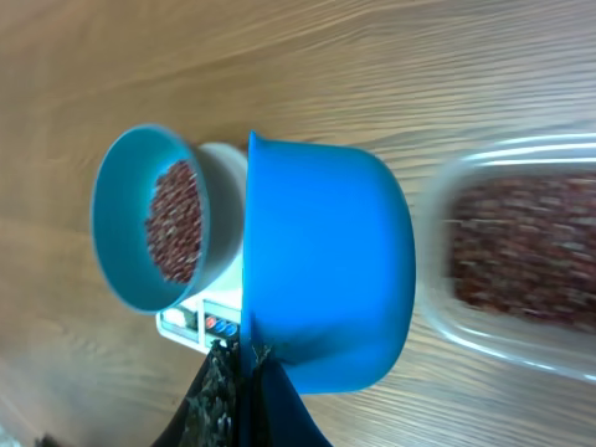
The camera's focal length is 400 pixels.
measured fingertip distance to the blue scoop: 2.9 centimeters
